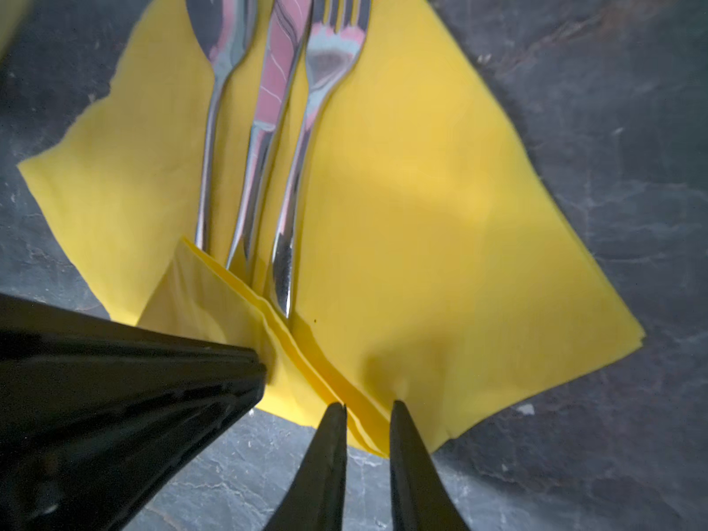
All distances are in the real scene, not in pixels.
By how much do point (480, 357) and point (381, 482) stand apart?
0.204ft

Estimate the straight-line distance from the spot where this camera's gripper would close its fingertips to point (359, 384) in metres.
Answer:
0.02

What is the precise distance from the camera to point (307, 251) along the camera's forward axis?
4.61 inches

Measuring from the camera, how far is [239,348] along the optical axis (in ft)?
0.37

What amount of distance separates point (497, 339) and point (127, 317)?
0.573 ft

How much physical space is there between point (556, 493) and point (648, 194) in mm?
89

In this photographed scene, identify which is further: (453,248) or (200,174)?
(200,174)

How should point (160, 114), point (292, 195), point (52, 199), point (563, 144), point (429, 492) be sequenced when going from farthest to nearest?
point (52, 199), point (160, 114), point (292, 195), point (563, 144), point (429, 492)

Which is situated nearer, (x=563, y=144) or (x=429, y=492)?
(x=429, y=492)

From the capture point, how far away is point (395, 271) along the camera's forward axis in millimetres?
105

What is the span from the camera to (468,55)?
0.09 m

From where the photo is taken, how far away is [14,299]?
0.08 meters

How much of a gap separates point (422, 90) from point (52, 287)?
0.771 ft

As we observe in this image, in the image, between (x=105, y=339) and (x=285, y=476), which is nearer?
(x=105, y=339)

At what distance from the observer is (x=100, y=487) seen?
0.288 ft

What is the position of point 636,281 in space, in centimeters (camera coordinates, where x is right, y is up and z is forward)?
(8.0, -0.4, 8.1)

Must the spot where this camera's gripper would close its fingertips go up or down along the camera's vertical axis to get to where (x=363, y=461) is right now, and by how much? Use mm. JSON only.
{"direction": "down", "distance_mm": 25}

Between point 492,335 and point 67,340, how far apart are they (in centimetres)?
11.6

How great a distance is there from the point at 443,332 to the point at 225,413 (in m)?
0.08

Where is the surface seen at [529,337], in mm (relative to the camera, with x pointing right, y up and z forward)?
(55, -21, 92)

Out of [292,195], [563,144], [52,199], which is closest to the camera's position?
[563,144]

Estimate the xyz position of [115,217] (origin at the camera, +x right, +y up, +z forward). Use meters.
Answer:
(-0.120, 0.023, 0.156)

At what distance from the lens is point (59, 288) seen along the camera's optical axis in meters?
0.19

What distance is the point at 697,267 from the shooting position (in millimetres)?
75

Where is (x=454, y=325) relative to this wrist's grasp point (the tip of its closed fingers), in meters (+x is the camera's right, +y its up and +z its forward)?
(0.030, 0.028, 0.003)

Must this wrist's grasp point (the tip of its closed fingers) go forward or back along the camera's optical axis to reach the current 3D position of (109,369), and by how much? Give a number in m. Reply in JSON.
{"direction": "back", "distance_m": 0.019}

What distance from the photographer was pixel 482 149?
91mm
